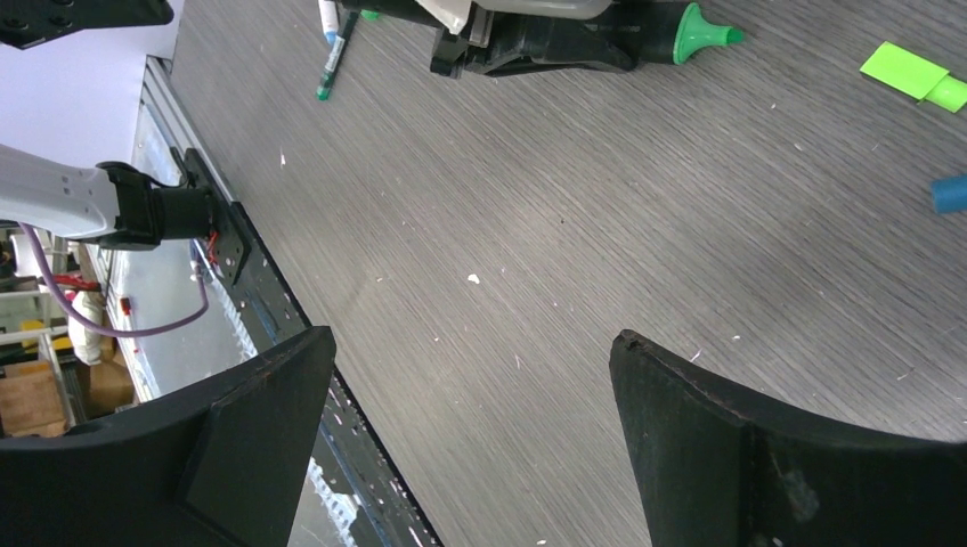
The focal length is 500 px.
Sideways, where's the bright green pen cap seen at x=898, y=67 compared to the fingertips, in inches?
=> Seen from the wrist camera, the bright green pen cap seen at x=898, y=67 is offset from the fingertips by 6.3in to the right.
If I wanted my jaws lined up with the blue cap seen at x=948, y=188, how far would I slide sideways, in inches?
=> Relative to the jaws, the side-to-side position of the blue cap seen at x=948, y=188 is 6.9in to the right.
Determine if the end effector, advanced 1.3in along its pointing direction, would still be short of the blue cap seen at x=948, y=188.
=> yes
